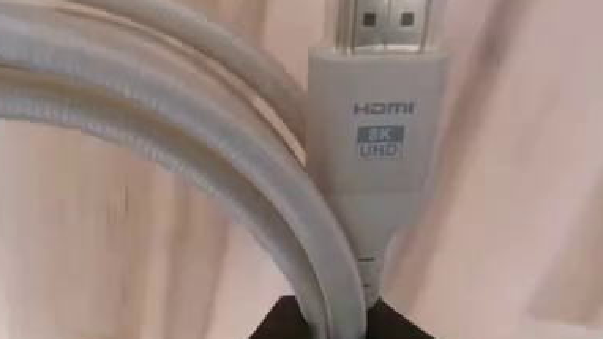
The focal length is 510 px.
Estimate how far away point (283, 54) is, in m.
0.143
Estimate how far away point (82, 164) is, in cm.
15.7
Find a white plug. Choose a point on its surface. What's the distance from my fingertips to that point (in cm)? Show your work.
Where the fingertips would meet: at (334, 325), depth: about 11.0 cm
White plug: at (382, 62), depth: about 7.6 cm
Ahead = object depth - fingertip depth = 7.6 - 11.0 = -3.4 cm
Right of the fingertips: about 0.4 cm
Down from the fingertips: about -4.5 cm
Straight-line distance = sqrt(ahead^2 + right^2 + down^2) = sqrt((-3.4)^2 + 0.4^2 + (-4.5)^2) = 5.7 cm
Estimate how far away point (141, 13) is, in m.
0.075
